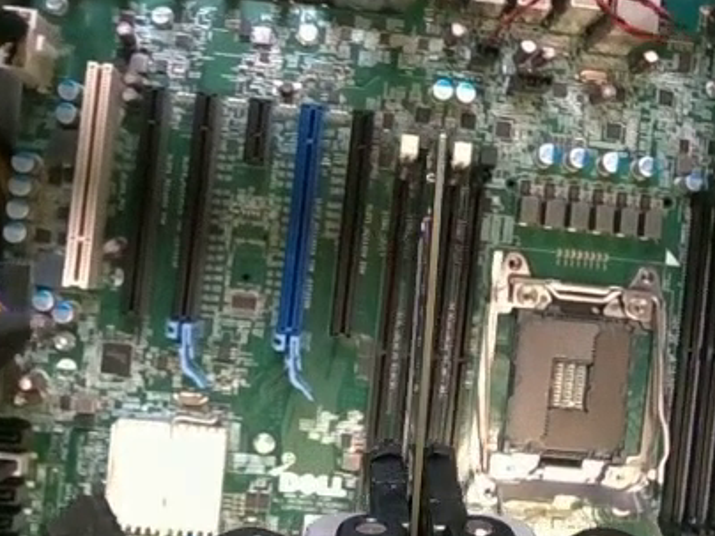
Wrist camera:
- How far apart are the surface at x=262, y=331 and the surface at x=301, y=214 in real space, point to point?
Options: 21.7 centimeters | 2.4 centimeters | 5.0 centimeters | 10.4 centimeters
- 5.0 centimeters
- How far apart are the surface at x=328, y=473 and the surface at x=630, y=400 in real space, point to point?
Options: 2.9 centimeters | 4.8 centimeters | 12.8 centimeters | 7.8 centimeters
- 12.8 centimeters
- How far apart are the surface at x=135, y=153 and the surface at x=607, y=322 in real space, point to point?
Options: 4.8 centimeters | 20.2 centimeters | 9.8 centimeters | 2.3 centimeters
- 20.2 centimeters
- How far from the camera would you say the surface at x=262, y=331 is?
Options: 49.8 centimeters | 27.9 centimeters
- 27.9 centimeters
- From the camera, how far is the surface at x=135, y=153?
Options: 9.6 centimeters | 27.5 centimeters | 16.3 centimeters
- 27.5 centimeters
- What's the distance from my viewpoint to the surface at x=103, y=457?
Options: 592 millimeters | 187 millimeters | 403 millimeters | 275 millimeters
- 275 millimeters
